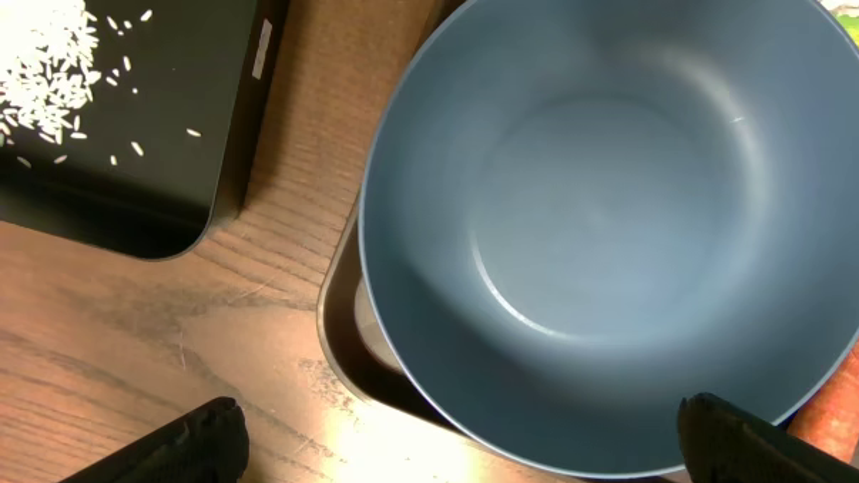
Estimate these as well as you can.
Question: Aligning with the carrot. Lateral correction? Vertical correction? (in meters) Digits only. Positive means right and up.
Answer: [0.175, -0.093]

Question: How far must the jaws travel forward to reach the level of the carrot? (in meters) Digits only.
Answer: 0.089

